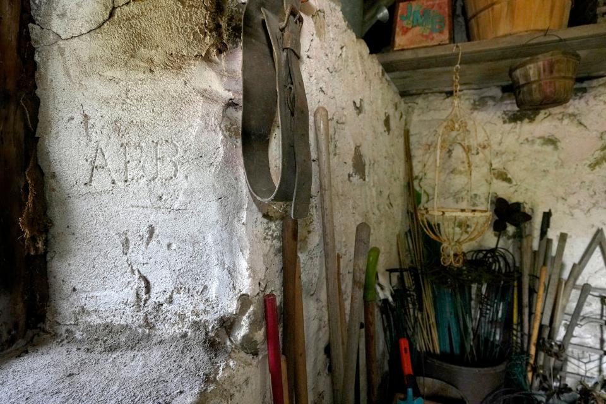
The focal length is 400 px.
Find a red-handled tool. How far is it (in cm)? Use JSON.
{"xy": [405, 357], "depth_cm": 120.4}
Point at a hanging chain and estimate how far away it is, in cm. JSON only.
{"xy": [456, 82], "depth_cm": 131.3}
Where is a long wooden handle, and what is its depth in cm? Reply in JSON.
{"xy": [536, 320], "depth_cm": 151.1}
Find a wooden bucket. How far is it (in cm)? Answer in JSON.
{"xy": [545, 79], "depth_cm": 120.0}
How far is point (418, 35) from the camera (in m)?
1.359
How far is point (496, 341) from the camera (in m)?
1.547
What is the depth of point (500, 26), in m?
1.230
